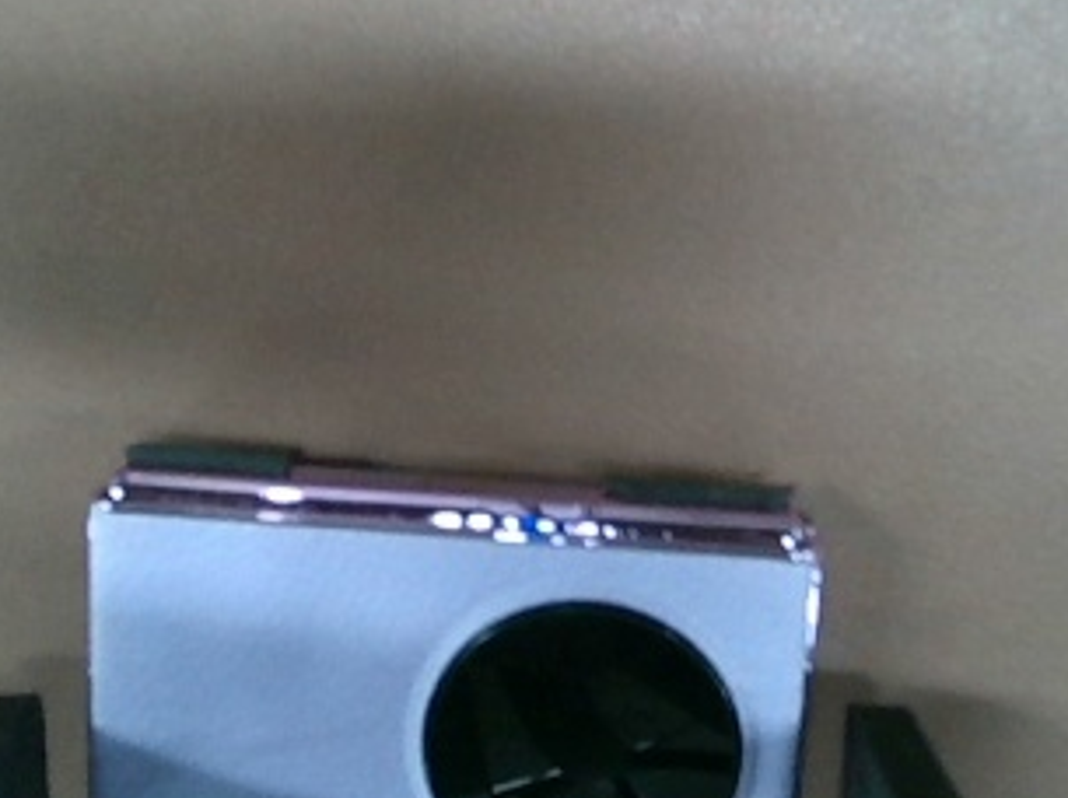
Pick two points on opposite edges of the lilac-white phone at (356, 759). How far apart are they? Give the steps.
Physical span ≈ 7.1 cm
Endpoints: (92, 759), (800, 759)
Span in pixels = 800 - 92 = 708 px
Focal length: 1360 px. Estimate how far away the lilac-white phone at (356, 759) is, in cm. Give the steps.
Depth = focal length * physical span / span in pixels = 1360 * 7.1 / 708 = 13.6 cm
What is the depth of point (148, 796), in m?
0.137
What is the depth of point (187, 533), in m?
0.133
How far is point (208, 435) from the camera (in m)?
0.150
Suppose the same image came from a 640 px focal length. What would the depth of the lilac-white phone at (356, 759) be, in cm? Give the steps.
Depth = focal length * physical span / span in pixels = 640 * 7.1 / 708 = 6.4 cm
